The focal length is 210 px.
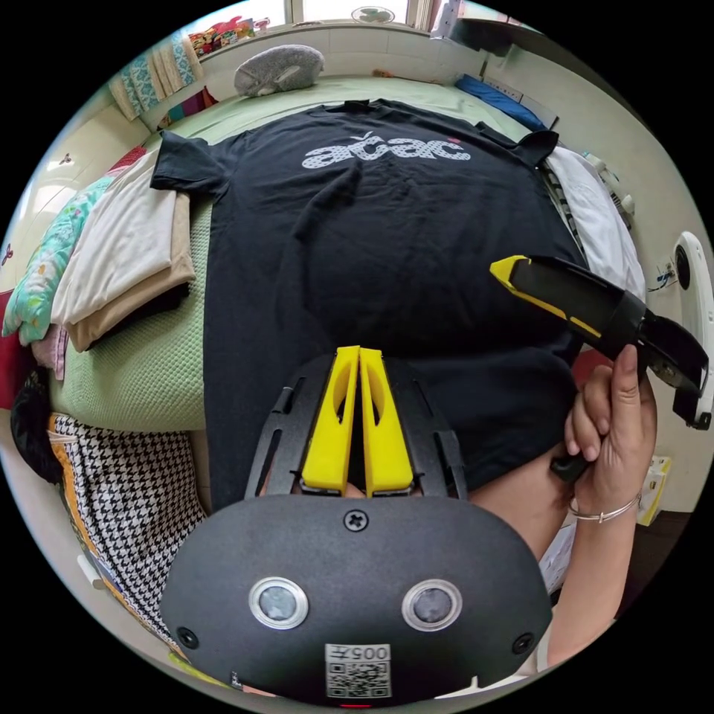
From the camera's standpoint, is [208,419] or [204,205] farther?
[204,205]

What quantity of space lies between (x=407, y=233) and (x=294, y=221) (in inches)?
5.72

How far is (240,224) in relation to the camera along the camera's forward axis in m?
0.224

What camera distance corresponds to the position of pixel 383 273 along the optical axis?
21.3 centimetres

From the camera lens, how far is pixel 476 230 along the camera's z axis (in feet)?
0.733

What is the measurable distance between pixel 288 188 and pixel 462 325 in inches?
12.35

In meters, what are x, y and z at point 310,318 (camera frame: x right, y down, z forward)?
(-0.051, -0.044, 0.206)

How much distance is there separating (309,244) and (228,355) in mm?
154

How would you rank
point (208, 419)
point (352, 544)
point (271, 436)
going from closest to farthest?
point (352, 544)
point (271, 436)
point (208, 419)

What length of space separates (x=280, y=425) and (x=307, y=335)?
0.452ft

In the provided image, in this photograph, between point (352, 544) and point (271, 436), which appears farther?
point (271, 436)

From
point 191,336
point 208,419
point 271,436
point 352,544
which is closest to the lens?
point 352,544

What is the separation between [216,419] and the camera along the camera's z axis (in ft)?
0.552

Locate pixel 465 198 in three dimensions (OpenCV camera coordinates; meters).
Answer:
(0.159, -0.246, 0.235)

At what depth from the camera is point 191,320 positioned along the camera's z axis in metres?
0.223

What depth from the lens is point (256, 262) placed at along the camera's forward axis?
0.702ft

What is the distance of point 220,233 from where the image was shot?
222 millimetres

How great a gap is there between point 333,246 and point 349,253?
22 millimetres

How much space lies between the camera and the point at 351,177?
0.240 meters

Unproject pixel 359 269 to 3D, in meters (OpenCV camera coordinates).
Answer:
(-0.001, -0.100, 0.214)

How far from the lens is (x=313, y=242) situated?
21.9cm

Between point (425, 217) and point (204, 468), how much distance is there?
1039 mm

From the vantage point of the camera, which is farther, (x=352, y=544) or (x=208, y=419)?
(x=208, y=419)
